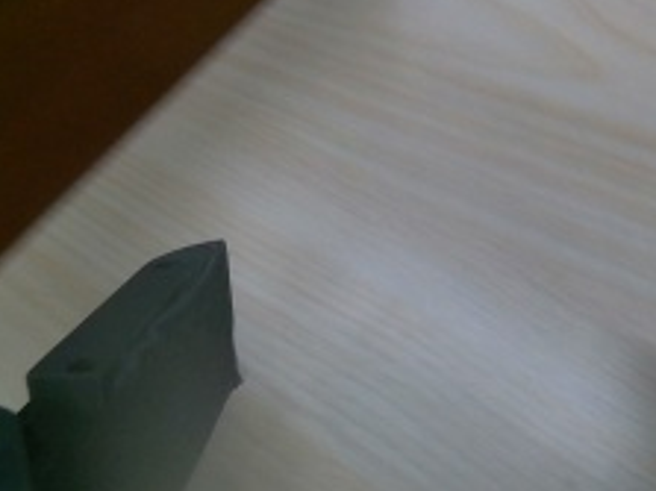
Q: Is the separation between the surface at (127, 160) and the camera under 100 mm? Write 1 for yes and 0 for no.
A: 0
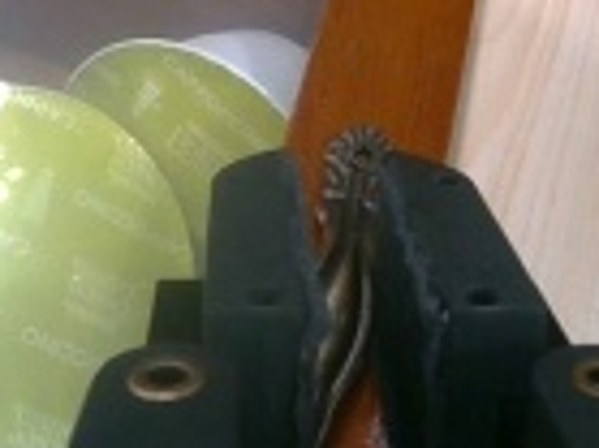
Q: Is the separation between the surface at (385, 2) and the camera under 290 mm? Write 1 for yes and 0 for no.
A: 1
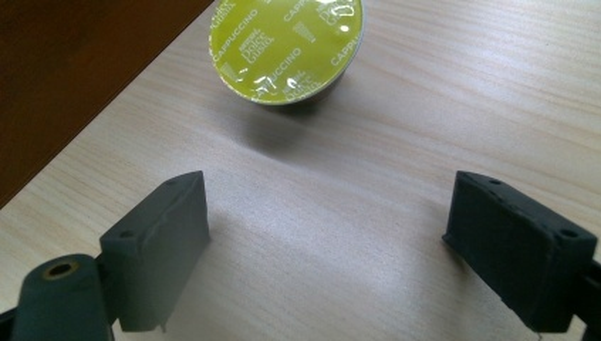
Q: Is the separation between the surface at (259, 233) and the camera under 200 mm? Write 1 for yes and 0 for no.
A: 1
